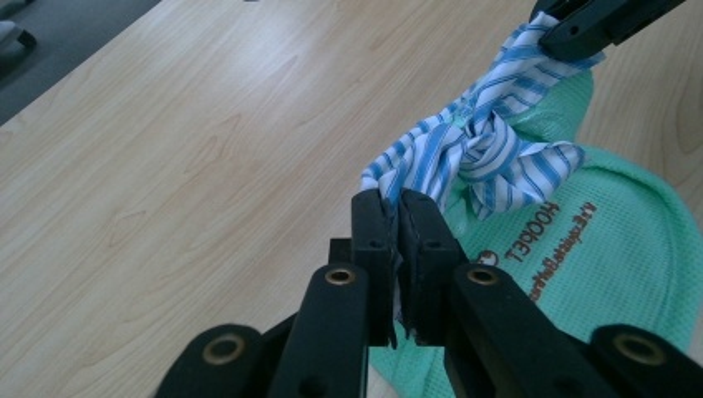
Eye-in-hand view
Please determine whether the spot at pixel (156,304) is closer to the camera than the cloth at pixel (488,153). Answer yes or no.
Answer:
no
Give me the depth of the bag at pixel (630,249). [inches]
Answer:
approximately 7.5 inches
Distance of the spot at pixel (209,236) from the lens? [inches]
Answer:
approximately 9.2 inches
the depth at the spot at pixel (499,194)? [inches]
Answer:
approximately 5.6 inches
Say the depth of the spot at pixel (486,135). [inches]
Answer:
approximately 4.8 inches
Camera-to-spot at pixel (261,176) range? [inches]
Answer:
approximately 9.9 inches
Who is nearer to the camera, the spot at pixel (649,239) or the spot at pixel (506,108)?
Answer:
the spot at pixel (506,108)
